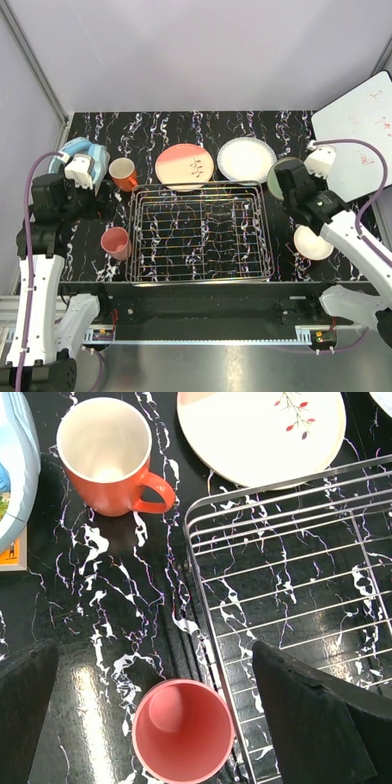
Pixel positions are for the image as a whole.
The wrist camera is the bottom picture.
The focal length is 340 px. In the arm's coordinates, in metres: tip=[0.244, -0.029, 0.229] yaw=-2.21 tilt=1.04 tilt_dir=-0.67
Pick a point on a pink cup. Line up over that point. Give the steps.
Pink cup: at (183, 732)
Spot straight below the gripper: (145, 653)
Gap right in the image ~ 0.040 m
Gap up in the image ~ -0.079 m
Image right, in the arm's axes = (cos(yaw), sin(yaw)) = (cos(-2.21), sin(-2.21)) = (-0.597, -0.803)
Image up, in the arm's axes = (-sin(yaw), cos(yaw)) = (0.803, -0.597)
Move = gap right * image right + gap up * image up = 0.040 * (-0.597, -0.803) + (-0.079) * (0.803, -0.597) = (-0.087, 0.015) m
Target = tip + move = (0.244, -0.029) + (-0.087, 0.015) = (0.157, -0.014) m
Length of the move = sqrt((-0.087)**2 + 0.015**2) = 0.088 m
Lined up already (within 0.02 m)? 0.088 >= 0.02, so no
